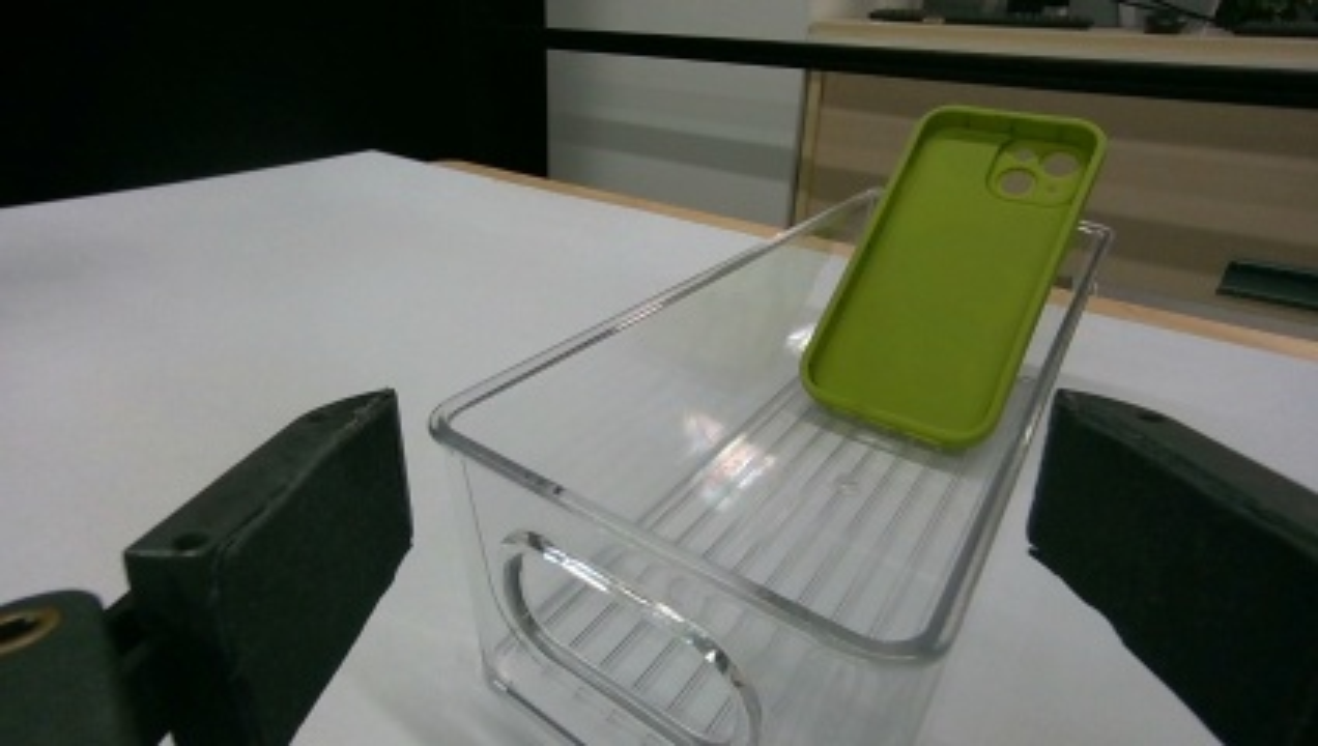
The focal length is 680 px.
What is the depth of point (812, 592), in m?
0.188
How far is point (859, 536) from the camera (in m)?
0.209
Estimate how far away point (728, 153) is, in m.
1.588
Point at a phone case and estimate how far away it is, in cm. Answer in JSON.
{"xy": [949, 281], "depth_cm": 27.4}
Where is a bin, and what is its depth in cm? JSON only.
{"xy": [747, 514], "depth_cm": 21.6}
